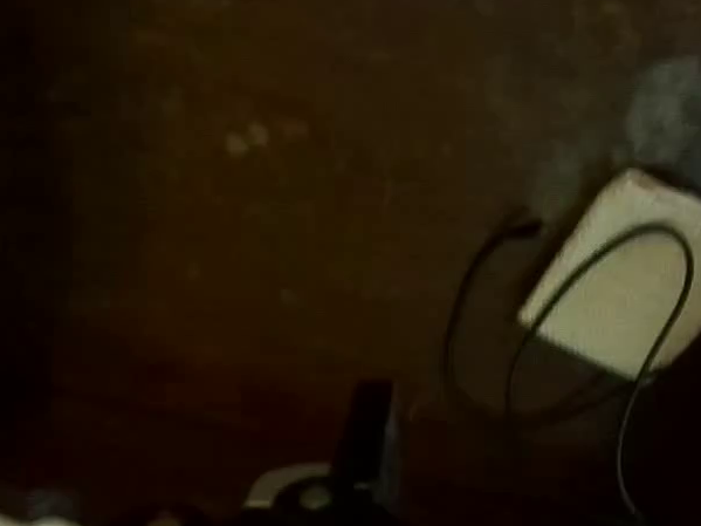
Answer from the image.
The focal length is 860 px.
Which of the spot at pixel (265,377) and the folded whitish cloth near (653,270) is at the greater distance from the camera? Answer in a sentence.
Of the spot at pixel (265,377) and the folded whitish cloth near (653,270), the camera is farther from the spot at pixel (265,377).
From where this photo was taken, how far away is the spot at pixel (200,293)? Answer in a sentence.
Along the camera's viewing axis, the spot at pixel (200,293) is 25.4 in out.
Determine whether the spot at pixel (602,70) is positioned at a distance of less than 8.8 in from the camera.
No.
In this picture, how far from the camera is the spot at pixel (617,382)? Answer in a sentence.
In camera coordinates, the spot at pixel (617,382) has a depth of 25.5 in.
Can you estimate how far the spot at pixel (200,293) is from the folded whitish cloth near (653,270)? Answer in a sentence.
Measured in 3D, the distance from the folded whitish cloth near (653,270) to the spot at pixel (200,293) is 12.9 in.
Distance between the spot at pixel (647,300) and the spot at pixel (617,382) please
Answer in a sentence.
Measured in 3D, the distance from the spot at pixel (647,300) to the spot at pixel (617,382) is 3.3 in.
